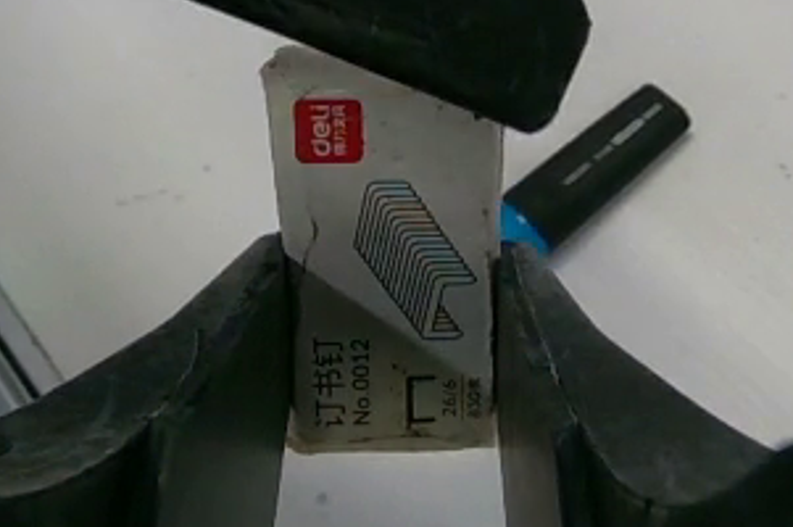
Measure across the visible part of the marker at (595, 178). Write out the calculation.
Real size ≈ 2.4 cm
Edge pixels: (569, 146), (613, 199)
Size in the image = √((613 - 569)² + (199 - 146)²) = 69 px
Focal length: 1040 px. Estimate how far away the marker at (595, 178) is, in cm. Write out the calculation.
Depth = focal length × real size / size in the image = 1040 × 2.4 / 69 = 36.2 cm
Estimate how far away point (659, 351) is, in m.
0.340
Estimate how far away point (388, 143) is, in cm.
12.7
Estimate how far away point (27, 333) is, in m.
0.387
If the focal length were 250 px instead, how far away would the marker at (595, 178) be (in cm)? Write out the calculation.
Depth = focal length × real size / size in the image = 250 × 2.4 / 69 = 8.7 cm
